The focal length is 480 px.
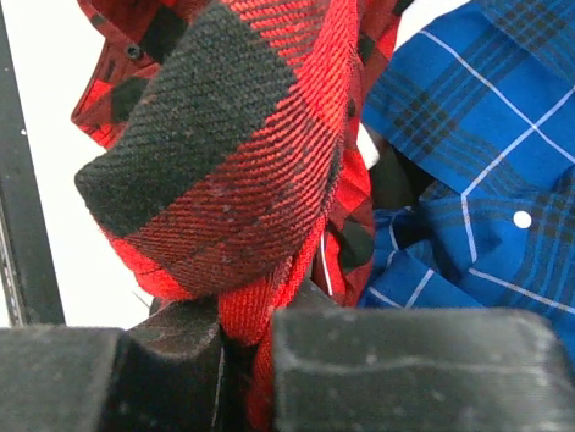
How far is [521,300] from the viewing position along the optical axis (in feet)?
1.041

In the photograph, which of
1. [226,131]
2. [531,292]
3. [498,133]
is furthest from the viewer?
[498,133]

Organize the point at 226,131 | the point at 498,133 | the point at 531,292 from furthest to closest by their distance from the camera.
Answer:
the point at 498,133 > the point at 531,292 > the point at 226,131

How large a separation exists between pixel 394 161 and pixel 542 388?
1.153 ft

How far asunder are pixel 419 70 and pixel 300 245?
344 millimetres

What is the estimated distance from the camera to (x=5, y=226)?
34.8cm

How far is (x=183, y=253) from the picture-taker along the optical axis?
71 millimetres

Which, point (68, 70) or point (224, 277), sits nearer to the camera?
point (224, 277)

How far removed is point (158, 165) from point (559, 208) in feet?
1.066

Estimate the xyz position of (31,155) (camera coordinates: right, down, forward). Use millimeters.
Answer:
(-189, -44, 347)

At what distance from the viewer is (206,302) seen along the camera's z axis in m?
0.087

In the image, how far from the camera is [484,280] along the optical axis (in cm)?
32.4

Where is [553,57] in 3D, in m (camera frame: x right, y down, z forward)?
(0.206, -0.122, 0.363)

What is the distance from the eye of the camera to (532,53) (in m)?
0.365

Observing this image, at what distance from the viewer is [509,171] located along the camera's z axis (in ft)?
1.149

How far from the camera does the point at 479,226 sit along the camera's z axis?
32.8cm

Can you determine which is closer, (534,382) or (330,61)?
(534,382)

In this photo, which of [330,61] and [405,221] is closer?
[330,61]

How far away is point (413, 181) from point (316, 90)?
0.327m

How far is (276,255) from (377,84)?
0.339m

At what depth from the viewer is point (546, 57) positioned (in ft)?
1.193

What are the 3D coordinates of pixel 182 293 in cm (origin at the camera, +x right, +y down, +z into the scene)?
(-1.8, 1.3, 8.1)

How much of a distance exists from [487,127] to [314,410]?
0.373 meters
